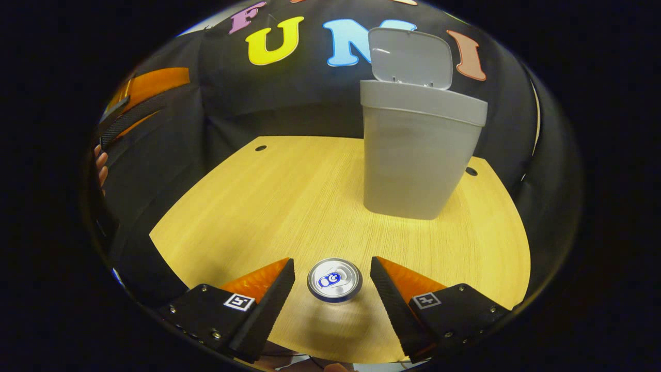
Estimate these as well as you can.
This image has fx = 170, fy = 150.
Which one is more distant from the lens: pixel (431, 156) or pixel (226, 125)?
Pixel (226, 125)
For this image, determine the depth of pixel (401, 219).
11.8 inches
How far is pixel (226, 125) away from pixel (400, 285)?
39.3 inches
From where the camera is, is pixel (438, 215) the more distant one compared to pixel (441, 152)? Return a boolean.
True
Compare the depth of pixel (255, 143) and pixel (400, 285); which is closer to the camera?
Pixel (400, 285)
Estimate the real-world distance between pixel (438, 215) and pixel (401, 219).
3.5 inches
